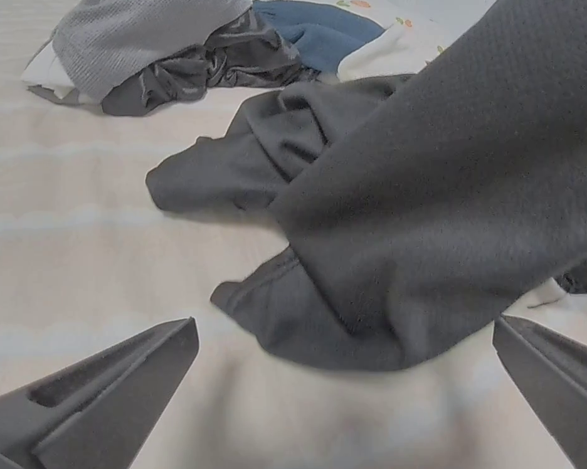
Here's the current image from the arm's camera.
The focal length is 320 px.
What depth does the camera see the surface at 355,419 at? Roughly 13.6 cm
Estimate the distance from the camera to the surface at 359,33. Roughly 34.4 cm
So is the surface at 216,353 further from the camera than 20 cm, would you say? No
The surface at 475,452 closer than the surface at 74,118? Yes
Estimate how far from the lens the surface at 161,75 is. Roughly 27.6 cm
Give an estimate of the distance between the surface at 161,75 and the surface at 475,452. Roughly 35.7 cm
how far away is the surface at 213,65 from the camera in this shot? Roughly 33.9 cm
